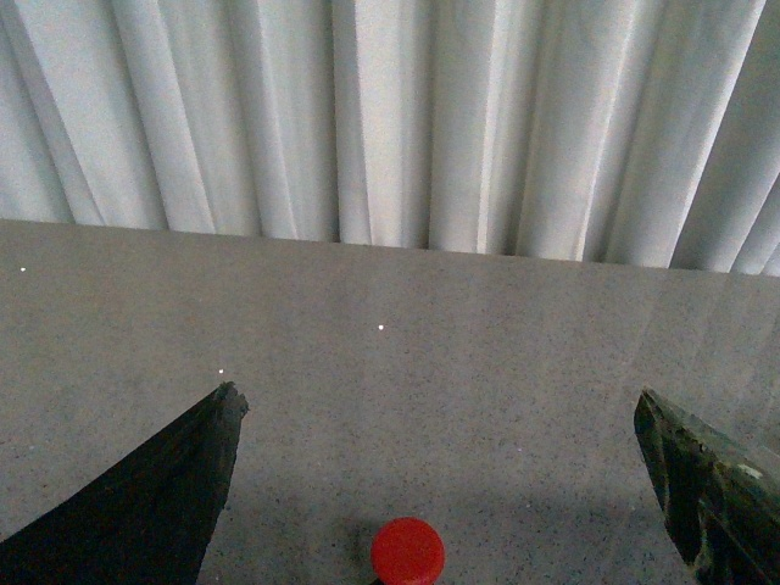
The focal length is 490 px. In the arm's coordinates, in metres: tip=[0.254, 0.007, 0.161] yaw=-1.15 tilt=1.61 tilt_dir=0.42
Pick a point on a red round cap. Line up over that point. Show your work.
Red round cap: pixel (407, 551)
Going straight down, the gripper lands: below the image
Offset right in the image ≈ 0.006 m
Offset up in the image ≈ 0.076 m
Image right, in the arm's axes = (cos(yaw), sin(yaw)) = (cos(-1.15), sin(-1.15)) = (0.408, -0.913)
Image up, in the arm's axes = (-sin(yaw), cos(yaw)) = (0.913, 0.408)
Move = offset right * image right + offset up * image up = 0.006 * (0.408, -0.913) + 0.076 * (0.913, 0.408) = (0.072, 0.026) m
Goal = tip + move = (0.254, 0.007) + (0.072, 0.026) = (0.326, 0.033) m
Length of the move = sqrt(0.072^2 + 0.026^2) = 0.077 m
Already lined up (within 0.02 m)? 0.077 >= 0.02, so no
